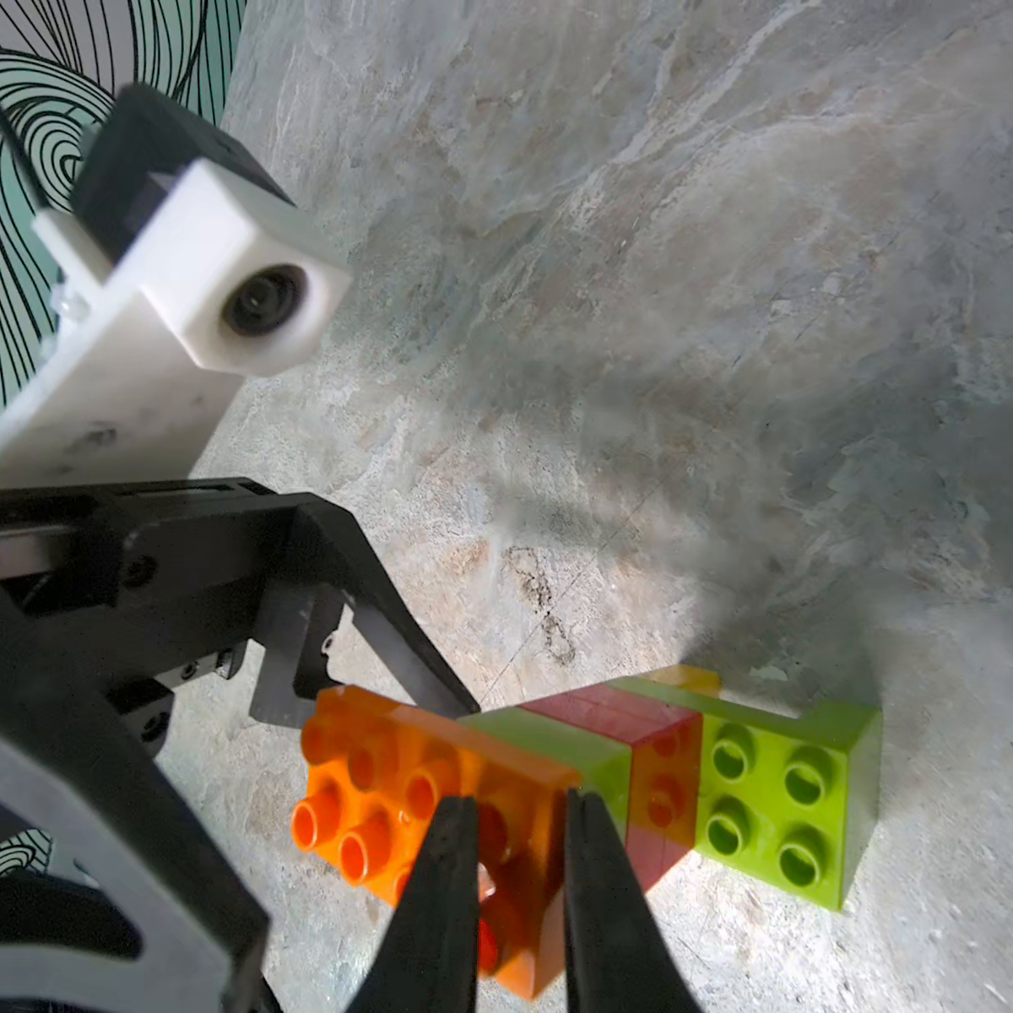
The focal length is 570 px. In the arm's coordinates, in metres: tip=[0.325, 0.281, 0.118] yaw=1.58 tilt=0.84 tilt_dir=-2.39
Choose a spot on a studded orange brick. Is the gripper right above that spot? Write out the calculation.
Studded orange brick: at (387, 790)
Spot straight below the gripper: (514, 825)
Offset right in the image ≈ -0.028 m
Offset up in the image ≈ 0.000 m
Image right, in the arm's axes = (cos(yaw), sin(yaw)) = (cos(1.58), sin(1.58)) = (-0.009, 1.000)
Image up, in the arm's axes = (-sin(yaw), cos(yaw)) = (-1.000, -0.009)
Move = offset right × image right + offset up × image up = -0.028 × (-0.009, 1.000) + 0.000 × (-1.000, -0.009) = (0.000, -0.028) m
Goal = tip + move = (0.325, 0.281) + (0.000, -0.028) = (0.325, 0.253) m
Length of the move = √(0.000² + (-0.028)²) = 0.028 m
Lined up (within 0.02 m)? 0.028 ≥ 0.02, so no
